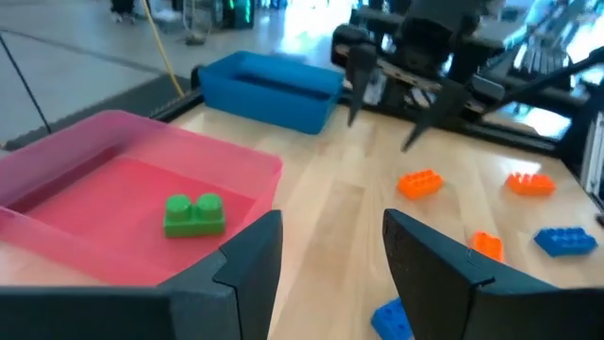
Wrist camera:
From the camera's point of view, is the spot at (91,53) more than 6 metres away? Reply YES or NO. NO
What's the camera's distance to the spot at (465,247)? Measure in m. Just the number. 0.074
Distance of the spot at (362,229) from the lens? Measure in m. Just the number. 0.386
How far back from the lens is the spot at (484,110)? Measure in m. Just the number. 0.310
What's the distance from my viewpoint to the spot at (65,82)? Measure in m. Just the number. 2.446
Depth to the spot at (19,32), please. Measure in m. Just the number. 3.212
In the actual world, the spot at (91,53) is how far from the spot at (362,229)? Measure in m. Just the number. 3.697
